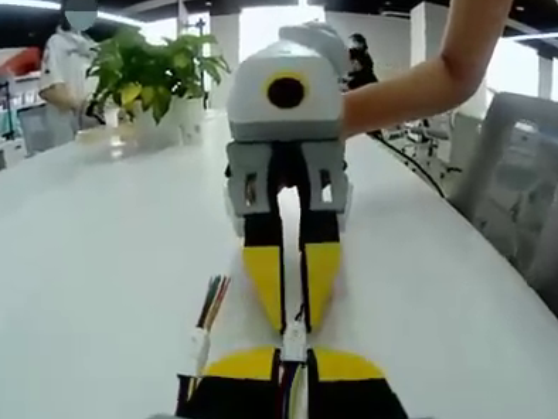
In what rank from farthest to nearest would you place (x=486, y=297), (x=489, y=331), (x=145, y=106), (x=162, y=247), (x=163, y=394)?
(x=145, y=106)
(x=162, y=247)
(x=486, y=297)
(x=489, y=331)
(x=163, y=394)

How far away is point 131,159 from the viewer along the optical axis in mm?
615

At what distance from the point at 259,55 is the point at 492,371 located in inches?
9.01

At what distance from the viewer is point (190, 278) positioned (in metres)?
0.219

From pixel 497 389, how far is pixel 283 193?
321mm

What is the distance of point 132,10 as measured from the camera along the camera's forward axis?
443.2 cm

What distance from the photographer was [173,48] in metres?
0.621

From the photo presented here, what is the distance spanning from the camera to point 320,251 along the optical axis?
161mm

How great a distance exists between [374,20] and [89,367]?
20.208 feet

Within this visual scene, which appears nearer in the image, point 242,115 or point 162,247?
point 242,115

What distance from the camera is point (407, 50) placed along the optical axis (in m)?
4.774

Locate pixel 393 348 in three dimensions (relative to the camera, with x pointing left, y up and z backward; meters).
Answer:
(-0.064, -0.080, -0.148)

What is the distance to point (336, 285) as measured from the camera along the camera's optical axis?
0.209 meters

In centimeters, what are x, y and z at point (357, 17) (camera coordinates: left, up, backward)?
(-143.4, 366.1, -468.8)

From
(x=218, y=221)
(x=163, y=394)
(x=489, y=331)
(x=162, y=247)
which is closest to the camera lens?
(x=163, y=394)

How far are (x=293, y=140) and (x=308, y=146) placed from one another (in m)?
0.011

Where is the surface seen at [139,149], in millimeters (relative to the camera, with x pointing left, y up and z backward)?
(355, 151, -688)

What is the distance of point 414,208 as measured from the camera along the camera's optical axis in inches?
13.05

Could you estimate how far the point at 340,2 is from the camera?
456.1 centimetres

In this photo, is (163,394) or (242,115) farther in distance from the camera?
(242,115)

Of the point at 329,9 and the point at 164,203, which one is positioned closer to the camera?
the point at 164,203

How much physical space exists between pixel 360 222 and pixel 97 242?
277 mm

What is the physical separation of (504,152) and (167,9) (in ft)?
20.936
